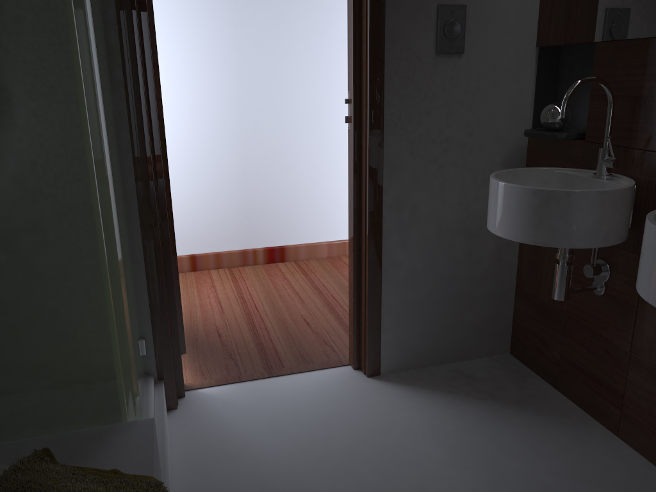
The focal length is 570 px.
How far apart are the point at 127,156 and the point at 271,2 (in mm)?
1892

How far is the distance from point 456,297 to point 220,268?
1.79 m

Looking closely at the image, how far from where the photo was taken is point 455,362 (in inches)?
95.2

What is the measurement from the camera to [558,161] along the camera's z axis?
2.07m

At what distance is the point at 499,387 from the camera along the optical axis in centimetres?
222

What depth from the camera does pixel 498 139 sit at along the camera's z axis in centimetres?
219

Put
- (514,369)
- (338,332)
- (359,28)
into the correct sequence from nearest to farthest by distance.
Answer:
(359,28), (514,369), (338,332)

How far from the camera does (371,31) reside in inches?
76.2

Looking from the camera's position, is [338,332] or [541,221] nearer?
[541,221]

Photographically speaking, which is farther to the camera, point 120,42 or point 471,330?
point 471,330

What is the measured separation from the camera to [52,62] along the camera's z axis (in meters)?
1.04

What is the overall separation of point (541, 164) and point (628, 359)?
768mm

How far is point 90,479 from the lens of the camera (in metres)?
1.04

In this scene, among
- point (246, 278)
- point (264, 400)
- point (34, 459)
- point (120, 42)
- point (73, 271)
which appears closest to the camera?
point (34, 459)

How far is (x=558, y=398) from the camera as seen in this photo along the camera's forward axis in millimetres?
2146

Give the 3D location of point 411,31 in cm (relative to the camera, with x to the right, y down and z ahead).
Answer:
(29, -75, 198)

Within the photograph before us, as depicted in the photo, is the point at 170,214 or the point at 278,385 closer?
the point at 170,214

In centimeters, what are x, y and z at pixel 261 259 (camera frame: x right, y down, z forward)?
(-43, 9, 369)

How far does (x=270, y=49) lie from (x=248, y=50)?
0.13 metres

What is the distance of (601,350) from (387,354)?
2.59 ft

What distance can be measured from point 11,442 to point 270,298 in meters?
1.99

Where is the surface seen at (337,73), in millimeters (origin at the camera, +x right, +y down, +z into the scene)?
(62, -1073, 3531)

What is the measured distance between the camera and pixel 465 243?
89.5 inches
